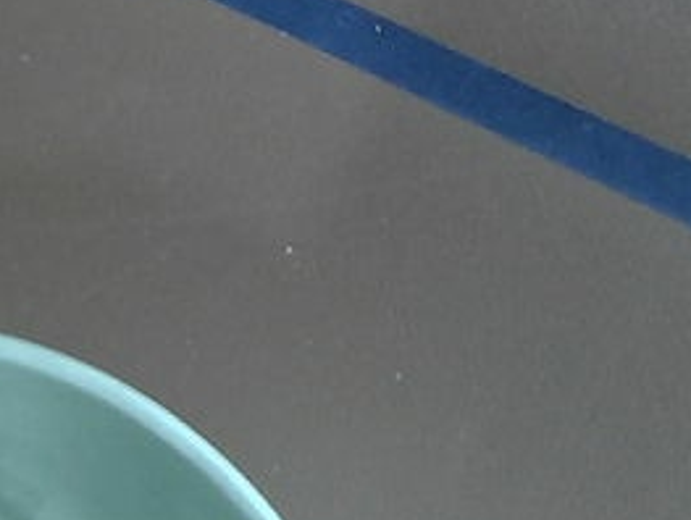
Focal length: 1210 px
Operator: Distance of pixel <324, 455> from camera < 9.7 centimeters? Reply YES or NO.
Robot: NO
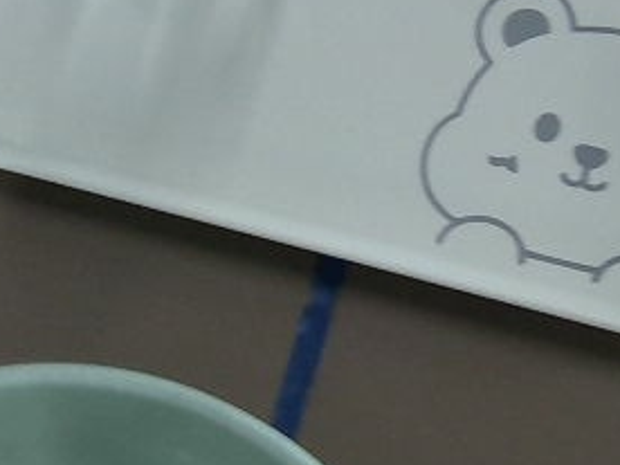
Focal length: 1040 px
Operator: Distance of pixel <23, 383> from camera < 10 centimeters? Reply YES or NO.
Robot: NO
